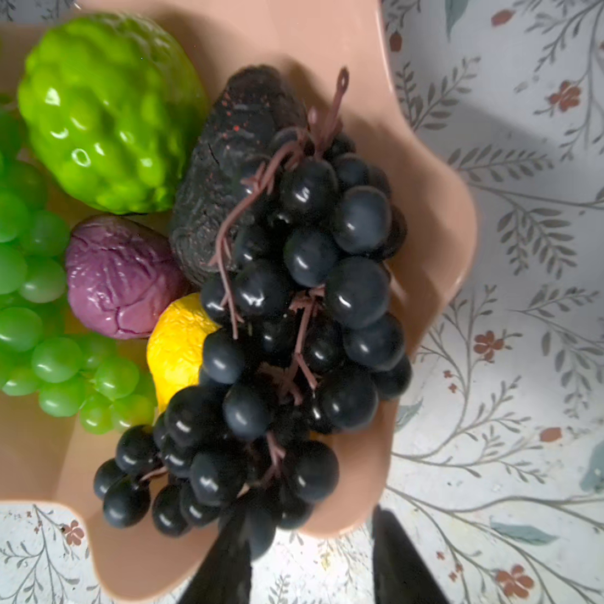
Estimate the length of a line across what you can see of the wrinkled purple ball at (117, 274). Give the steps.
True size: about 4.8 cm
Endpoints: (79, 319), (156, 232)
Apparent size = sqrt((156 - 79)^2 + (319 - 232)^2) = 116 px
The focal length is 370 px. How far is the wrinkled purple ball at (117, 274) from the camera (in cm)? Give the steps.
Distance from the camera = focal length * true size / apparent size = 370 * 4.8 / 116 = 15.3 cm
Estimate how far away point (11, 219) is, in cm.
14.0
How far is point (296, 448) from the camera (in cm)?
12.0
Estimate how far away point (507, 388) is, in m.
0.177
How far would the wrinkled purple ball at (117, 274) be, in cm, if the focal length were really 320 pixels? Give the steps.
Distance from the camera = focal length * true size / apparent size = 320 * 4.8 / 116 = 13.2 cm
